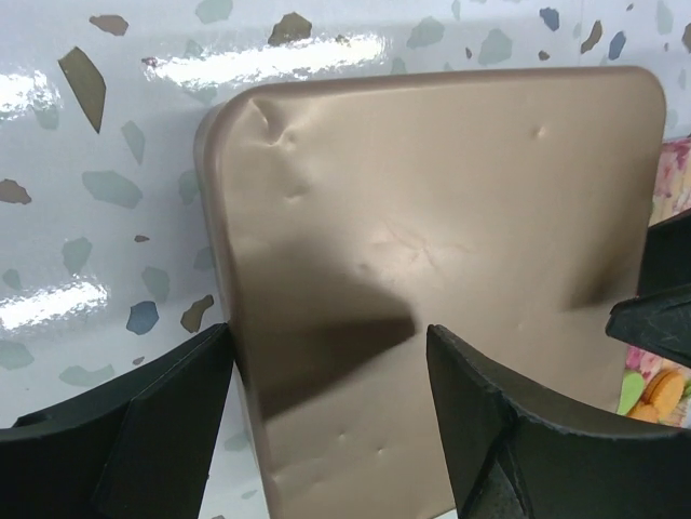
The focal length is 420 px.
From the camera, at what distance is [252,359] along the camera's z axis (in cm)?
13.5

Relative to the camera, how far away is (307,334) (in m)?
0.138

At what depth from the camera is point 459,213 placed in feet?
0.482

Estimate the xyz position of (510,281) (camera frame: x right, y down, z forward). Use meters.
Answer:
(0.062, 0.007, 0.165)

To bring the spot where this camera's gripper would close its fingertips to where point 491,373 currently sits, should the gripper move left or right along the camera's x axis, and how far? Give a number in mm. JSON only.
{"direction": "right", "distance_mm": 40}

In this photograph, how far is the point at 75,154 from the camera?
0.151 metres

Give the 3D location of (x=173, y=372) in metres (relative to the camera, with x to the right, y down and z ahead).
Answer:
(-0.042, 0.026, 0.098)

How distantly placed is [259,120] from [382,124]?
3.7 cm

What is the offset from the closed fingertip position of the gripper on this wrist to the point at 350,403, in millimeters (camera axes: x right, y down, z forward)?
(7, 27, 5)

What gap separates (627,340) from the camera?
170 millimetres

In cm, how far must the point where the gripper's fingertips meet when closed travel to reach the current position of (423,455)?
7.3

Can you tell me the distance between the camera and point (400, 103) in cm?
12.7

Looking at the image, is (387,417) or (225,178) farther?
(387,417)

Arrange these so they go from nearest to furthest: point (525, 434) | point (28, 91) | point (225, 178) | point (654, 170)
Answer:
point (525, 434) → point (225, 178) → point (28, 91) → point (654, 170)

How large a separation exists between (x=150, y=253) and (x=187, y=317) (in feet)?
0.108

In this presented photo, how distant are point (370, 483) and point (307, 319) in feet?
0.262

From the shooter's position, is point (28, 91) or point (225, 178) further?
point (28, 91)

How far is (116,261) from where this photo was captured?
16.7cm

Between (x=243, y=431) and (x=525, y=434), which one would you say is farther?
(x=243, y=431)

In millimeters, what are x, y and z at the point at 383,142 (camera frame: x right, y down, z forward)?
(10, -37, 129)

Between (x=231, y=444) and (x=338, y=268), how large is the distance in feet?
0.448

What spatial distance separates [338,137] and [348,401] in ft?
0.300

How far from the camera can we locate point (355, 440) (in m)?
0.158

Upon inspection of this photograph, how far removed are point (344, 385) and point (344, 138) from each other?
0.084m

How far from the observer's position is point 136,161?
16.0cm

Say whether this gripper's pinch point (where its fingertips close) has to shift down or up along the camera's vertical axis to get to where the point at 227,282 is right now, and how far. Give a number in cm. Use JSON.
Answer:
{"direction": "up", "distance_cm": 1.8}

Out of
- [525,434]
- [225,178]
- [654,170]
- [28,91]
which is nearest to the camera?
[525,434]
